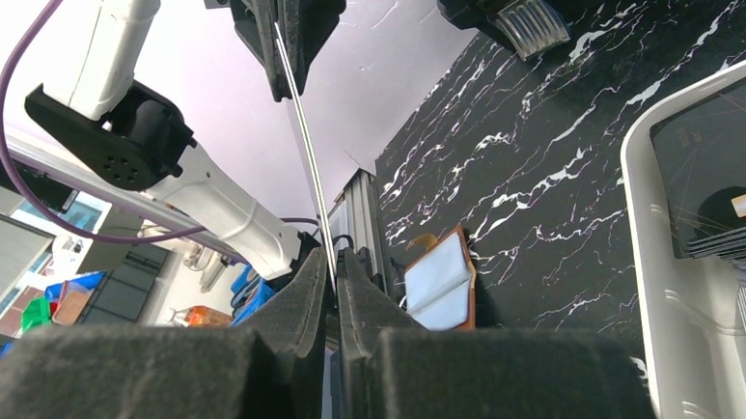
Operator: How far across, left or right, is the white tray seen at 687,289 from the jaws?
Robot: Right 19.5 cm.
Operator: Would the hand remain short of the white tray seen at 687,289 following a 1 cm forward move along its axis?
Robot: Yes.
